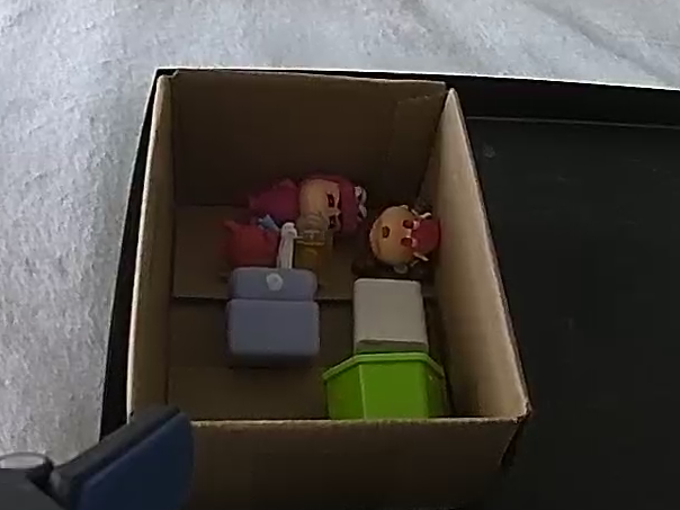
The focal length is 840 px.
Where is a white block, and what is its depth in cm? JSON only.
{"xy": [391, 310], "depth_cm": 38.8}
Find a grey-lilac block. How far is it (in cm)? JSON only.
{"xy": [270, 329], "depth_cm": 35.4}
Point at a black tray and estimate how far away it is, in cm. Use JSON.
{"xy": [647, 298], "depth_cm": 45.5}
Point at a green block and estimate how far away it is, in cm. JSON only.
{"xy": [385, 385], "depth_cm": 32.9}
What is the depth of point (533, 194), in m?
0.494
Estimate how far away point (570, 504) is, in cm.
36.1
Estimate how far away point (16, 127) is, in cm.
46.7
